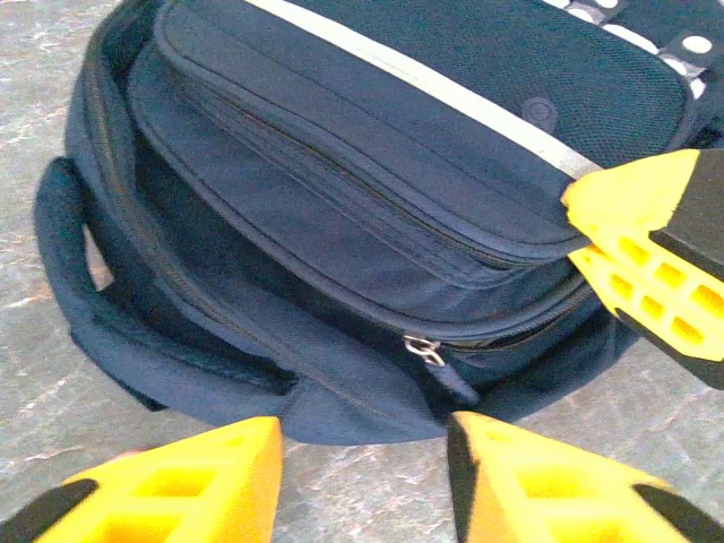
(1) How far are you from the backpack at (341, 226)? Measure from the fingertips. Answer in a sentence.
Solution: The separation between the fingertips and the backpack at (341, 226) measures 102 millimetres.
